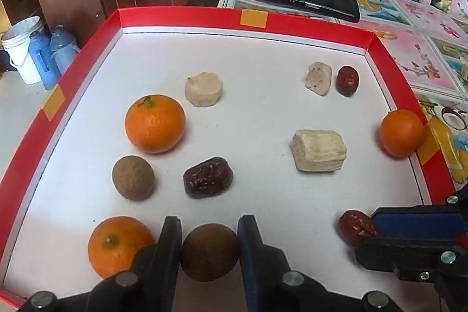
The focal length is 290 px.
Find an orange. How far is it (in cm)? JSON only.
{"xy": [115, 245], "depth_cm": 10.9}
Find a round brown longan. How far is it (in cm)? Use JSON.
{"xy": [210, 252], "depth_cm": 10.8}
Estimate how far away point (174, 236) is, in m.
0.105
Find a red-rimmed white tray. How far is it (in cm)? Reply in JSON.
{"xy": [310, 27], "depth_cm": 24.3}
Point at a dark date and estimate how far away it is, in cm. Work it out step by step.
Location: (208, 177)
Opposite edges: (185, 191), (230, 168)
Size in the image = sqrt((230 - 185)**2 + (191 - 168)**2) = 51 px
Actual size ~ 2.6 cm
Depth = focal length * actual size / size in the image = 290 * 2.6 / 51 = 14.8 cm
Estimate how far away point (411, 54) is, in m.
0.267
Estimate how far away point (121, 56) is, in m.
0.237
